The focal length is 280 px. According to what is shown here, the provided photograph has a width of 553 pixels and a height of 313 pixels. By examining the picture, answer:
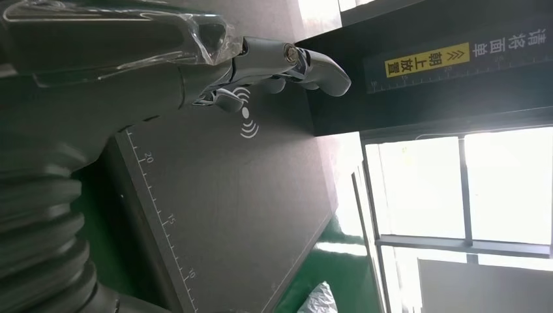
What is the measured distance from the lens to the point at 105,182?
189mm

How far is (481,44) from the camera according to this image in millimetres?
328

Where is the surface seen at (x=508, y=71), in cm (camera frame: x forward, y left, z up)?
(32.4, -26.9, 10.2)

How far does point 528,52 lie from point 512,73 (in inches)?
0.94

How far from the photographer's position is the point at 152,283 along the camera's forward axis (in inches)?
8.23

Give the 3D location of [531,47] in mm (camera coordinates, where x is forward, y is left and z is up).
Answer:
(308, -282, 123)

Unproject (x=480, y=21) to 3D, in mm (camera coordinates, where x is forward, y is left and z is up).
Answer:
(322, -235, 160)

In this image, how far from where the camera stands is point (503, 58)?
32.2cm

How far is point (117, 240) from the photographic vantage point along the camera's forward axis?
199mm

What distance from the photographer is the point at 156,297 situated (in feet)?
0.695

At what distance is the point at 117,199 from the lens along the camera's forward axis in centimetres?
19.3

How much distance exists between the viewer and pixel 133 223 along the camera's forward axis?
19.8cm

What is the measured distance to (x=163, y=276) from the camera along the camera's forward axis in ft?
0.690
